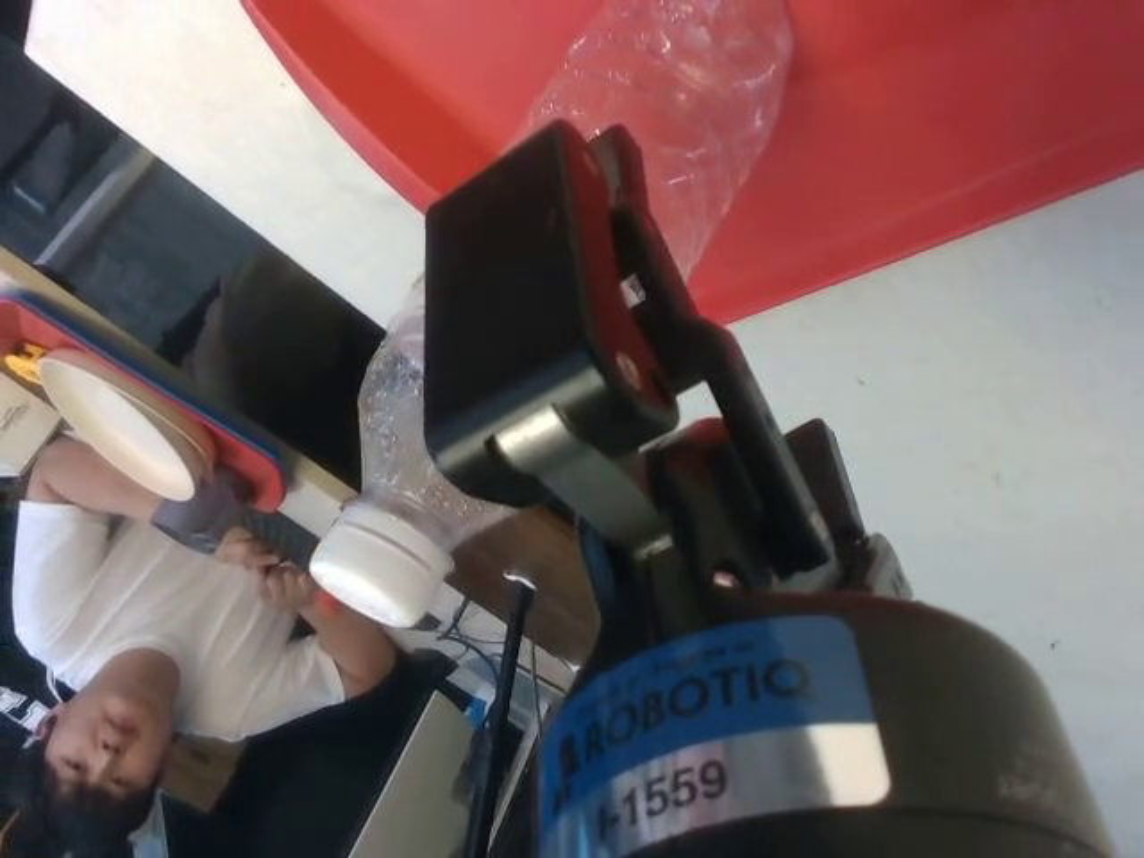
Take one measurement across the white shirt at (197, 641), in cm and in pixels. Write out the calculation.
Real size ~ 52.1 cm
Edges: (15, 568), (342, 700)
Size in the image = sqrt((342 - 15)**2 + (700 - 568)**2) = 353 px
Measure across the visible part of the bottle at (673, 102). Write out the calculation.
Real size ~ 7.0 cm
Edges: (575, 43), (759, 153)
Size in the image = sqrt((759 - 575)**2 + (153 - 43)**2) = 214 px
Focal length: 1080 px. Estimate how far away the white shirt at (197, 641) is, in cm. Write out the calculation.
Depth = focal length * real size / size in the image = 1080 * 52.1 / 353 = 159.4 cm
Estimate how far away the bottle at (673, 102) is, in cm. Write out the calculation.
Depth = focal length * real size / size in the image = 1080 * 7.0 / 214 = 35.3 cm
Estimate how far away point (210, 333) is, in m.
1.56
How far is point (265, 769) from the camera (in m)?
2.31
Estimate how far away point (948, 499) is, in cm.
55.8
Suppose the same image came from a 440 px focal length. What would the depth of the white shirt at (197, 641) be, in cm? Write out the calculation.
Depth = focal length * real size / size in the image = 440 * 52.1 / 353 = 64.9 cm
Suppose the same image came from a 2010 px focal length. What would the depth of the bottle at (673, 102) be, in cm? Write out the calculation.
Depth = focal length * real size / size in the image = 2010 * 7.0 / 214 = 65.7 cm
